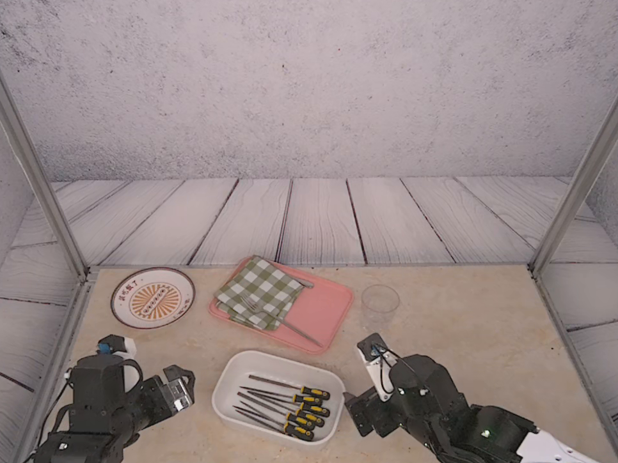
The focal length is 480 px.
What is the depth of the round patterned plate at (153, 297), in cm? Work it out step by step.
Endpoints: (111, 297), (195, 297)
Physical span ~ 20.2 cm
Span in the image = 195 - 111 = 84 px
Depth = focal length * physical span / span in the image = 480 * 20.2 / 84 = 115.4 cm
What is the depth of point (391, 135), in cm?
100.3
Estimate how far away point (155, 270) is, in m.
1.21
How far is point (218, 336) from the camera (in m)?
1.10
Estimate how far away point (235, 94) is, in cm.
94.0
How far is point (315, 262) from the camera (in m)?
1.27
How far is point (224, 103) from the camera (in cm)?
95.2
